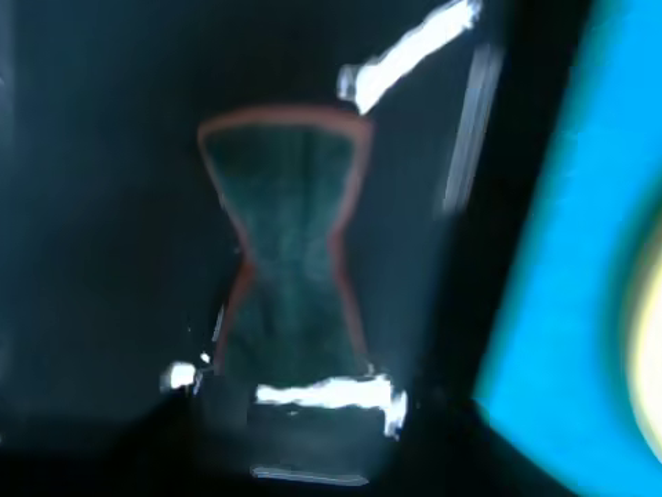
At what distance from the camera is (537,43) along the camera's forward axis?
0.15 metres

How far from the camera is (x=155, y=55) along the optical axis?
143mm

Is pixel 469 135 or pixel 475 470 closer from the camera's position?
pixel 475 470

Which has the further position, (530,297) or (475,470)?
(530,297)

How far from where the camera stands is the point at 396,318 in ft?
0.58

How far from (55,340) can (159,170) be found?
0.08 metres

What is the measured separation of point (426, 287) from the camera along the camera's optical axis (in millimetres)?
174

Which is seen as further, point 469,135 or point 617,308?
point 617,308

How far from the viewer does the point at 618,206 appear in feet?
0.57

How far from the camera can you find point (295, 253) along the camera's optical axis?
0.16 meters

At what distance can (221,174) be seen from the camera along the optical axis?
15.2 cm

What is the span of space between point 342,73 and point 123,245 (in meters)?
0.10

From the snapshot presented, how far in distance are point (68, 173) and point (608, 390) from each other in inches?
9.25

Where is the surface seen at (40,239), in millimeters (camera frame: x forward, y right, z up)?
(155, -104, 3)

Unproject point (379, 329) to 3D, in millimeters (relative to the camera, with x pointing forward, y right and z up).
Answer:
(177, 19, -32)

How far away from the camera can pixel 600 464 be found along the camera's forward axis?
211 millimetres

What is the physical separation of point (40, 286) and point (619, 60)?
0.22m
